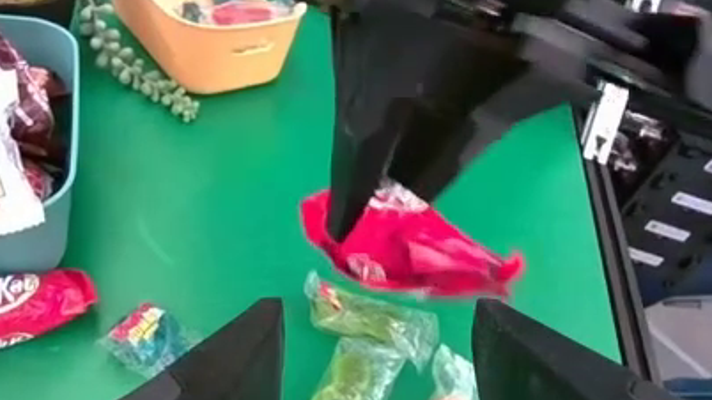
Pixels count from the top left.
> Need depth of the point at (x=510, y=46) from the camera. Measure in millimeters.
163
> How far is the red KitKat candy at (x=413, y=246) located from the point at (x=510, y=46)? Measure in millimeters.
61
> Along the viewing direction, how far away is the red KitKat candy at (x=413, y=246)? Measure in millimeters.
167
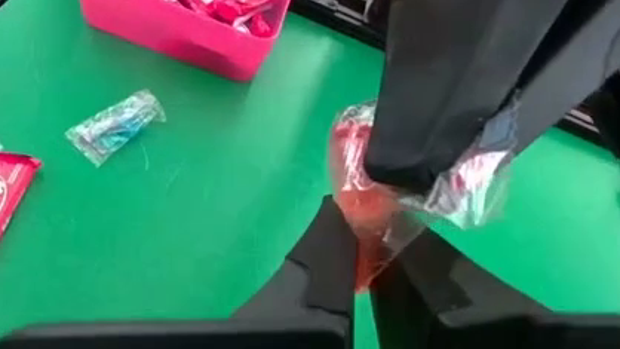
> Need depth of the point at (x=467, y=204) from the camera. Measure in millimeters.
68
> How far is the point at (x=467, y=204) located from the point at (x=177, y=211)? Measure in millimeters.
326
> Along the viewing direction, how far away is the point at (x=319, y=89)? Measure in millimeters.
499
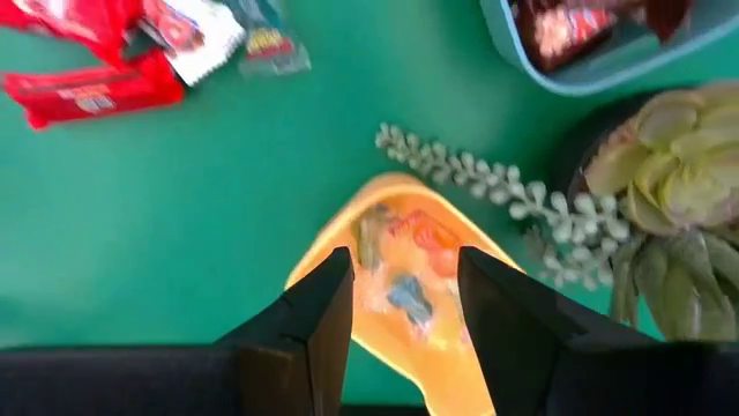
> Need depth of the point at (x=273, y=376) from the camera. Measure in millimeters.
43
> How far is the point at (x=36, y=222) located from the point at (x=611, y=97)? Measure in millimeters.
367
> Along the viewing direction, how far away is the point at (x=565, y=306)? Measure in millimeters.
68
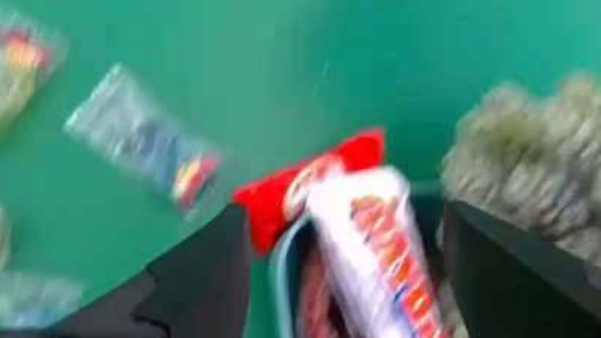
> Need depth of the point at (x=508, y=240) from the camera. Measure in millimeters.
83
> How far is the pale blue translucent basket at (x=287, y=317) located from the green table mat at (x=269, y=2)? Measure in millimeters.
170
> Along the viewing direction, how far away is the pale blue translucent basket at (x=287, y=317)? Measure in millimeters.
192
